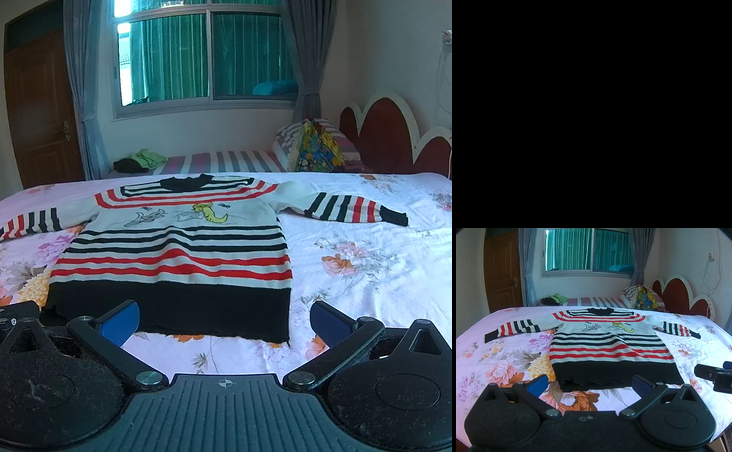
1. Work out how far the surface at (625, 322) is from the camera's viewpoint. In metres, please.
0.601
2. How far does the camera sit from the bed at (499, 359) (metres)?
0.327
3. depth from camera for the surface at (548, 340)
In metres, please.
0.448
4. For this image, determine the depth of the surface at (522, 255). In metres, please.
1.380
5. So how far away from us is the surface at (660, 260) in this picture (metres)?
1.663
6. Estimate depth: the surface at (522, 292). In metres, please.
1.779
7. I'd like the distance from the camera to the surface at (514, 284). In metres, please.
1.718
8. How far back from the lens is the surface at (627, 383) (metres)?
0.299
